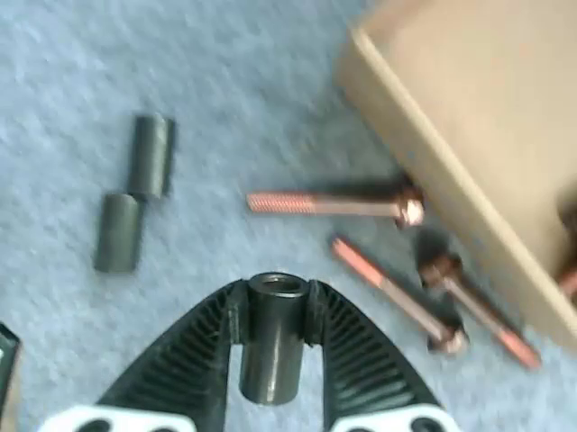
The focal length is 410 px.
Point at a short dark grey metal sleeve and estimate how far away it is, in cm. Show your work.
Location: (277, 294)
Edges: (268, 404), (279, 273)
Apparent size = √((279 - 268)² + (404 - 273)²) = 131 px
Real size ≈ 3.9 cm
Depth = focal length · real size / apparent size = 410 · 3.9 / 131 = 12.2 cm
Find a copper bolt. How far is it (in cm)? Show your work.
Location: (447, 339)
Edges: (351, 267), (462, 350)
Apparent size = √((462 - 351)² + (350 - 267)²) = 139 px
Real size ≈ 5.8 cm
Depth = focal length · real size / apparent size = 410 · 5.8 / 139 = 17.1 cm
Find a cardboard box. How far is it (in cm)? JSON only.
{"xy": [463, 83], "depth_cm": 17.4}
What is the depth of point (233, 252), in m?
0.184
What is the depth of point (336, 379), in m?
0.087
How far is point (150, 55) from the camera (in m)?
0.174
